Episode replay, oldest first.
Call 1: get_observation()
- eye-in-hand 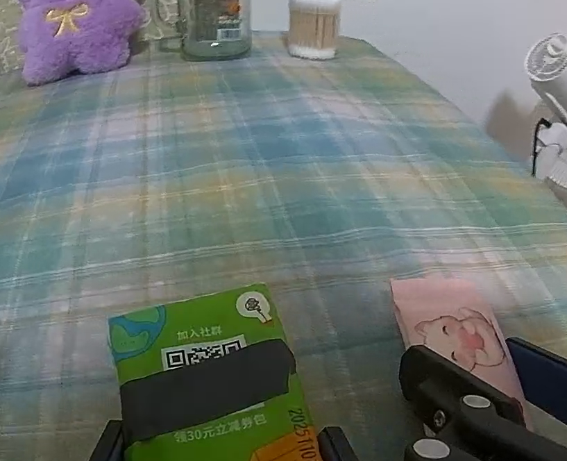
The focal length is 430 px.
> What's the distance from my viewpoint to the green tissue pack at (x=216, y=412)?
9.6 centimeters
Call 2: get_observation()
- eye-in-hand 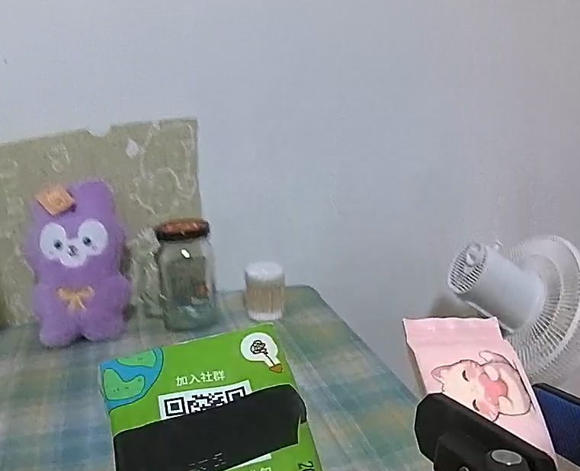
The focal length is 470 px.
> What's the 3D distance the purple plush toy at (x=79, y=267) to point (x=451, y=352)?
52.5 centimeters
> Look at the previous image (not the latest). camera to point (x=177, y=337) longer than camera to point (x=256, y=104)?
no
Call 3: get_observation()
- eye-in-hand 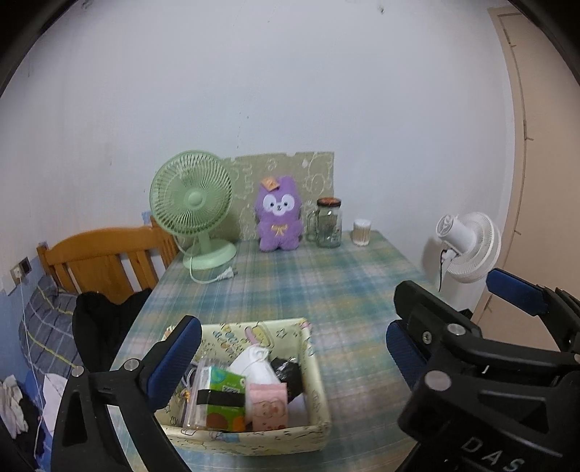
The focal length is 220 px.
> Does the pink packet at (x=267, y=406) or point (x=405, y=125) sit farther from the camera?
point (x=405, y=125)
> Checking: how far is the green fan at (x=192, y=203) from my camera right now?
46.7 centimeters
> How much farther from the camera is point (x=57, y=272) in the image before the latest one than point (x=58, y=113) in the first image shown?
23.8 centimeters
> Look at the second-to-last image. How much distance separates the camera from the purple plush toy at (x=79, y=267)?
56.1 centimeters
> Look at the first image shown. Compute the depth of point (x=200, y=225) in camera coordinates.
20.3 centimeters
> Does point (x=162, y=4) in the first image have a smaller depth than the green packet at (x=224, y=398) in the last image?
no
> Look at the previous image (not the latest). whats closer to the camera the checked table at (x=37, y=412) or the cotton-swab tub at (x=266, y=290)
the checked table
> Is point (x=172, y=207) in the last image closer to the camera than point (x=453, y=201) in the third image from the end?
no
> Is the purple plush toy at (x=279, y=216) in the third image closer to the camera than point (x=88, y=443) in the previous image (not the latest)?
no
